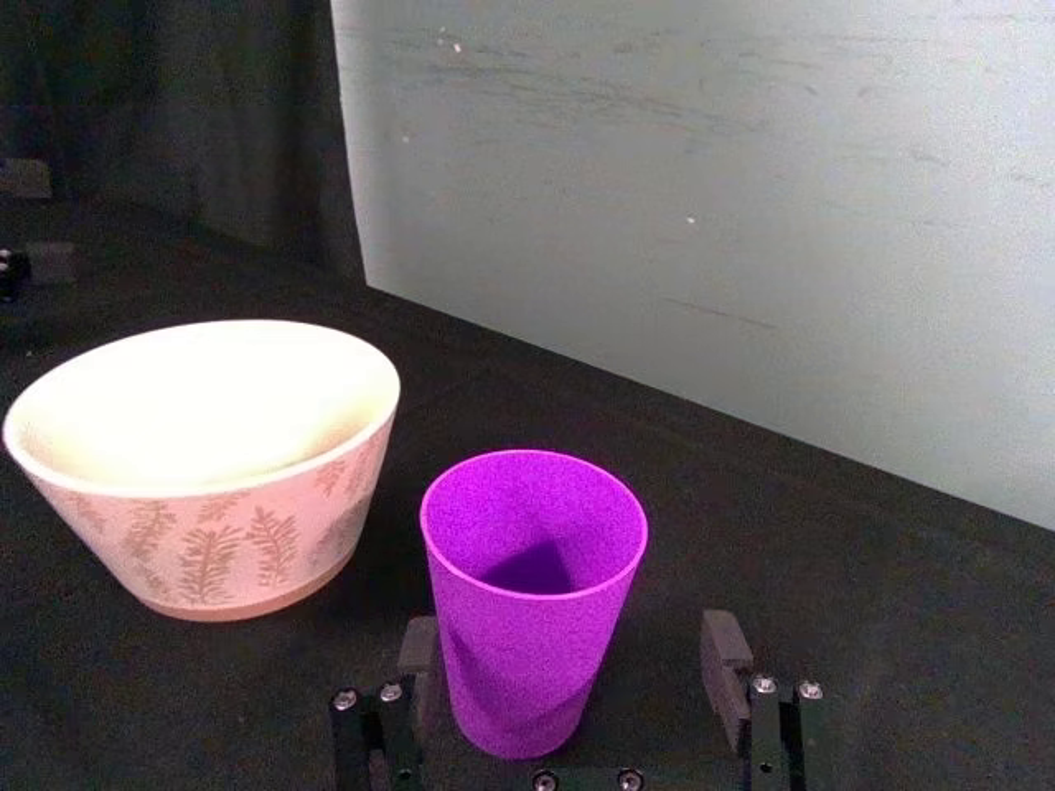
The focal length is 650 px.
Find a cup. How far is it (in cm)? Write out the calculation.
Pixel: (536, 536)
Edge pixels: (521, 451), (569, 735)
Size in pixels = sqrt((569 - 521)**2 + (735 - 451)**2) = 288 px
Actual size ~ 9.2 cm
Distance from the camera = focal length * actual size / size in pixels = 650 * 9.2 / 288 = 20.8 cm
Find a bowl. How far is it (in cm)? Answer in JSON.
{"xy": [210, 454], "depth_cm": 30.2}
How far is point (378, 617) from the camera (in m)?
0.260
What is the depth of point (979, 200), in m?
0.537
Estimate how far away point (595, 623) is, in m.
0.169
